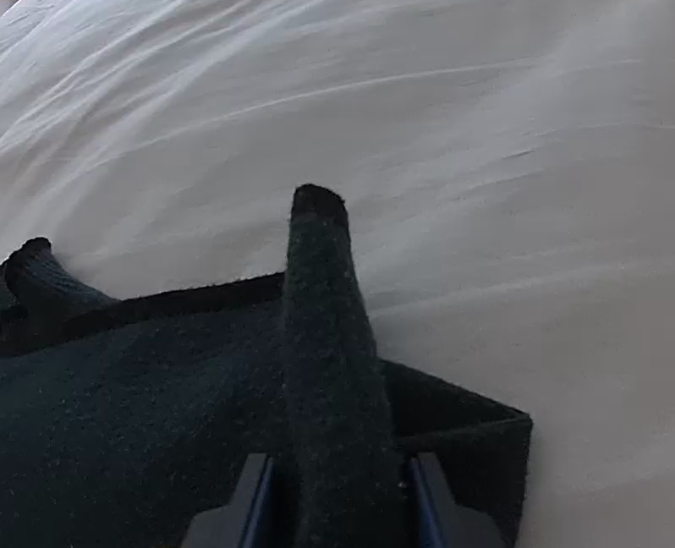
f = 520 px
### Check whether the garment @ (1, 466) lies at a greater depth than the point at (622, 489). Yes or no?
Yes.

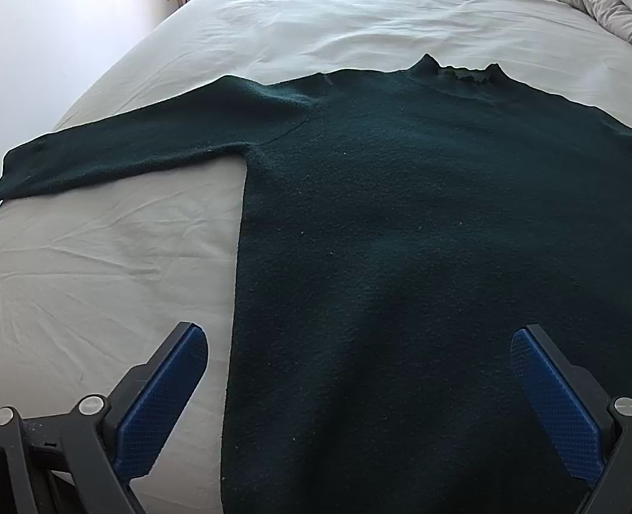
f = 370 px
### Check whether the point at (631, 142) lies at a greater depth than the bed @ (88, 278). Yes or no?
Yes.

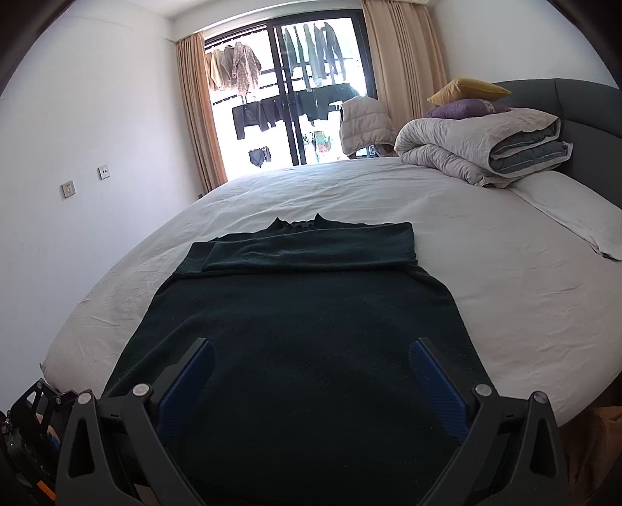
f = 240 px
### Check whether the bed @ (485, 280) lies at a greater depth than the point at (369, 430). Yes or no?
Yes.

